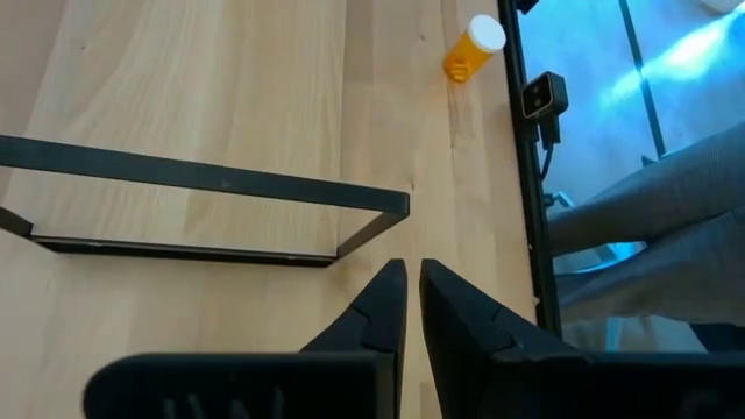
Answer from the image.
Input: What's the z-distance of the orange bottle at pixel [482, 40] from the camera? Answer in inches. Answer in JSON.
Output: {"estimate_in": 15.8}
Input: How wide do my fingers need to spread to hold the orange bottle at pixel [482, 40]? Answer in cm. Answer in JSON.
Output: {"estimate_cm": 3.6}
